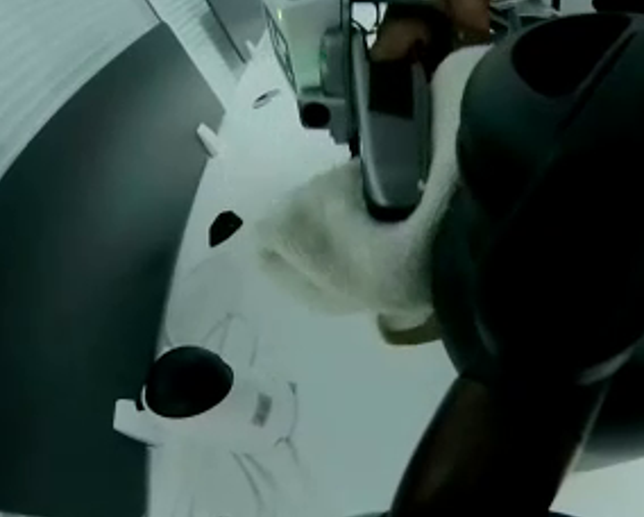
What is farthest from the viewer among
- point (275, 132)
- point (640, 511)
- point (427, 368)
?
point (275, 132)

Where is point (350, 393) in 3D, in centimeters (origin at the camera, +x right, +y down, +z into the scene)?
(1.9, 11.1, 27.4)

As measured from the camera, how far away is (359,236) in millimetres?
140

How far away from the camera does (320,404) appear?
281 mm

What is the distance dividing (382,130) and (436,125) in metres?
0.023

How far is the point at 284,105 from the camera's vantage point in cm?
72.7

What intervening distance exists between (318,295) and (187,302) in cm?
35.8

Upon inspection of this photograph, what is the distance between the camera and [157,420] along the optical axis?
22.6 centimetres

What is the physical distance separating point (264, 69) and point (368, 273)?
3.365ft

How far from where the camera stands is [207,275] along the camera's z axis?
1.574 ft

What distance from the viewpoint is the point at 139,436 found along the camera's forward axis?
33.4 centimetres

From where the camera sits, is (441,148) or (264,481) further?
(264,481)

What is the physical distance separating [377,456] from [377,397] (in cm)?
4.8

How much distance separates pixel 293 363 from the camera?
322 mm

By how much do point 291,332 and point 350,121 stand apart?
205 millimetres

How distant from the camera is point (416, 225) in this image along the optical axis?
0.437 feet

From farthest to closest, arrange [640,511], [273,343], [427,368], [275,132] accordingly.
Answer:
[275,132]
[273,343]
[427,368]
[640,511]

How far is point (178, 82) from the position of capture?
2.293ft

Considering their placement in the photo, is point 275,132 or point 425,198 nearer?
point 425,198

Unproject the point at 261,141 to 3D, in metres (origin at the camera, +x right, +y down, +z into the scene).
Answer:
(-0.113, -0.211, 0.662)

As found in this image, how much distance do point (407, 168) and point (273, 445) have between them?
248mm

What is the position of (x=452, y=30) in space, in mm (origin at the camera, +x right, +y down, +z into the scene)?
(65, -138, 184)

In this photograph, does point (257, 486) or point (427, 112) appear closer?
point (427, 112)
